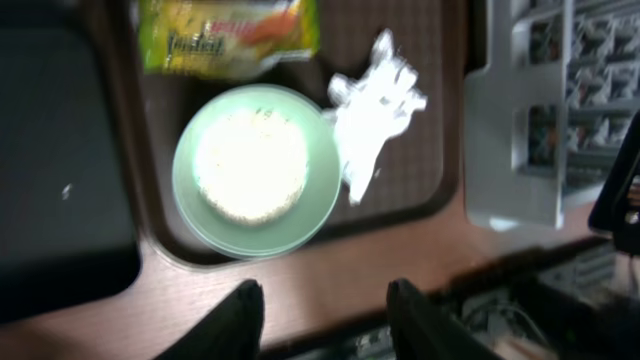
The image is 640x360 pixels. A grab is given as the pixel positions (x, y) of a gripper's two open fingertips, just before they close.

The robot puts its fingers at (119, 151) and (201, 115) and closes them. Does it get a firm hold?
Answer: No

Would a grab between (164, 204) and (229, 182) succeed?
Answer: Yes

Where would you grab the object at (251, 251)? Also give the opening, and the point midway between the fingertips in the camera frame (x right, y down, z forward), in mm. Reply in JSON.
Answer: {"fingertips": [[261, 162], [308, 98]], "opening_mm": 66, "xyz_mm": [-31, -42, 266]}

